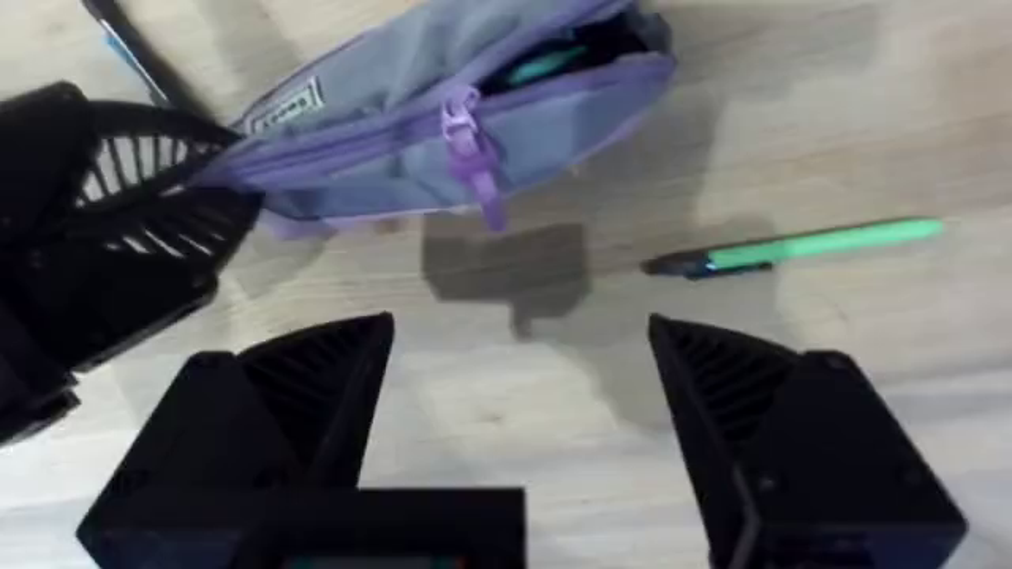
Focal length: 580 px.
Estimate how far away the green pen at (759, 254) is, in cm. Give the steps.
Actual size ≈ 14.7 cm
Opposite edges: (646, 271), (942, 227)
Apparent size = √((942 − 646)² + (271 − 227)²) = 299 px
Distance = focal length × actual size ÷ apparent size = 580 × 14.7 ÷ 299 = 28.5 cm
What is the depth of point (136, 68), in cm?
31.2
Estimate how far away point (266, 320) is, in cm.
34.8
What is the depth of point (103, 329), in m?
0.187
